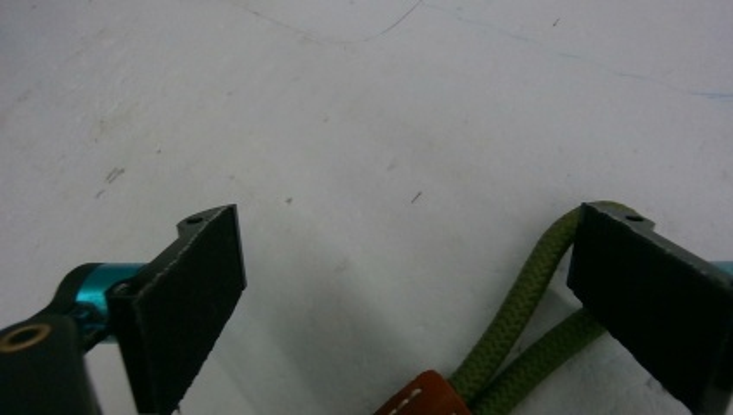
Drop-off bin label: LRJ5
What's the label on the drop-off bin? LRJ5
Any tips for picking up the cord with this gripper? Close the jaws gently around one section of the cord and lift slowly, since it's flexible and will shift.
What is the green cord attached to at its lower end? a brown leather piece
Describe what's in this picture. Two black gripper jaws over a scuffed white surface, with a looped green cord joined to a stitched brown leather piece near the right jaw.
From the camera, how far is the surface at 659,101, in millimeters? 115 millimetres
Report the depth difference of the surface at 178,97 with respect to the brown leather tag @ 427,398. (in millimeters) 80 millimetres
